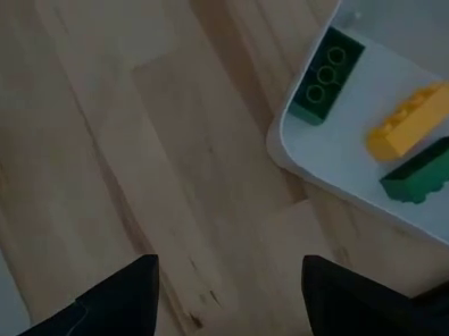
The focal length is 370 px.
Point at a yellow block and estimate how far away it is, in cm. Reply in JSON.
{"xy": [424, 111], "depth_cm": 26.3}
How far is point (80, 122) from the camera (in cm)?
29.0
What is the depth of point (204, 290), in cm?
30.2
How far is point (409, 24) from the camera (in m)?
0.260
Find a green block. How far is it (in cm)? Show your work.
Location: (437, 166)
Edge pixels: (423, 152), (444, 183)
Size in the image = sqrt((444 - 423)^2 + (183 - 152)^2) = 37 px
Physical size ≈ 2.9 cm
Distance from the camera = focal length * physical size / size in the image = 370 * 2.9 / 37 = 29.0 cm
